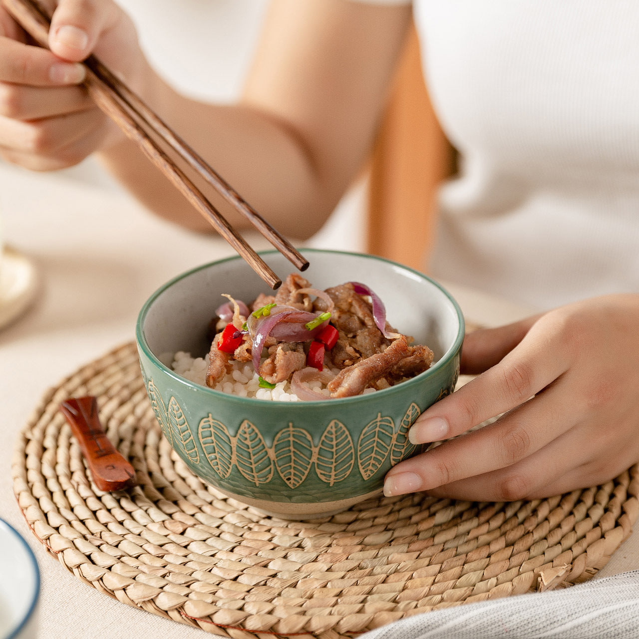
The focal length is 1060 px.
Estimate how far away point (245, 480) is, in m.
0.389
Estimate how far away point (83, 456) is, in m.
0.450
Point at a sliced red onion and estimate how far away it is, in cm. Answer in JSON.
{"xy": [280, 334], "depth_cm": 42.0}
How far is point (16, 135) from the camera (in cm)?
51.7
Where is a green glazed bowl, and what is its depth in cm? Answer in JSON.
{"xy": [294, 431], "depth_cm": 37.2}
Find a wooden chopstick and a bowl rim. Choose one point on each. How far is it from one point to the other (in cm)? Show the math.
Wooden chopstick: at (198, 163), depth ≈ 46.0 cm
Bowl rim: at (314, 401), depth ≈ 36.7 cm
Gap across the image ≈ 10.9 cm
Depth gap = 46.0 − 36.7 = 9.3 cm
Distance = √(gap across the image² + depth gap²) = √(10.9² + 9.3²) = 14.3 cm
